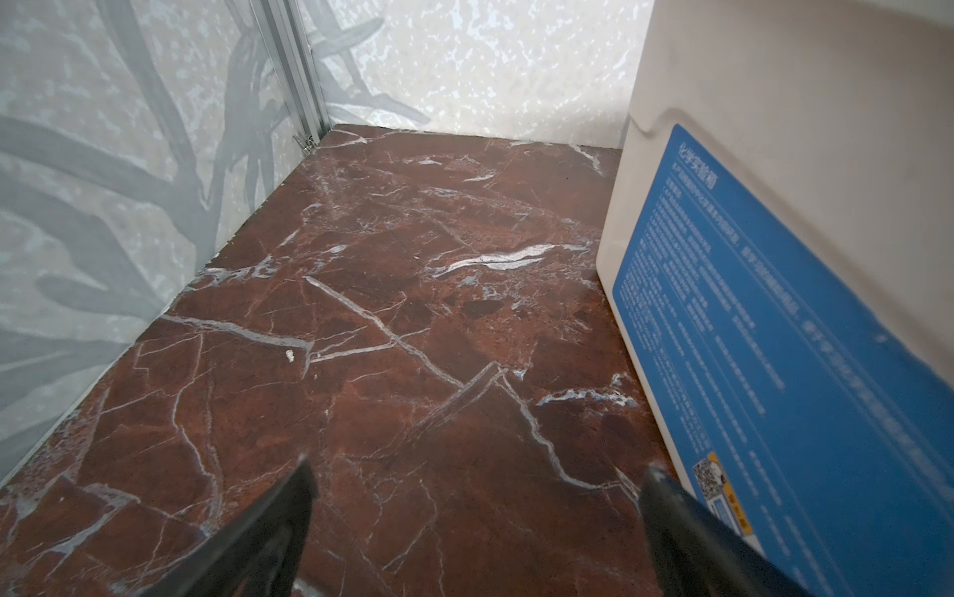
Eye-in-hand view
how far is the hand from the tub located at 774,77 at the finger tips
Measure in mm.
My estimate: 139 mm.
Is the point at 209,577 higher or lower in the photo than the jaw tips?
In the photo, the point at 209,577 appears lower than the jaw tips.
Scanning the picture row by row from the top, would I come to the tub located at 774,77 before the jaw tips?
Yes.
